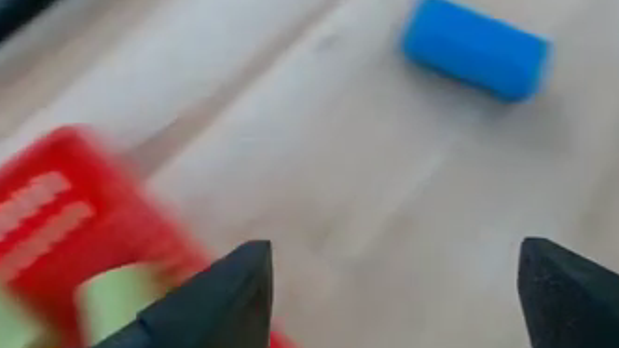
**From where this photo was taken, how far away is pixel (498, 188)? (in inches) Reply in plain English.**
Around 10.5 inches.

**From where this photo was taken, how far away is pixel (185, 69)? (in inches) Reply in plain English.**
Around 11.0 inches.

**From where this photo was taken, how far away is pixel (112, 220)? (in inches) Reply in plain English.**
Around 9.7 inches.

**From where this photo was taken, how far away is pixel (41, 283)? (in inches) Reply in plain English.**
Around 9.6 inches.

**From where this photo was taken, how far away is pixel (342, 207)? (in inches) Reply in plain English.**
Around 10.3 inches.

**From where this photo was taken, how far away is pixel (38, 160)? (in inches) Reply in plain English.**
Around 8.2 inches.

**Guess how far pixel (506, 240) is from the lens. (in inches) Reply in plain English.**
Close to 10.2 inches.

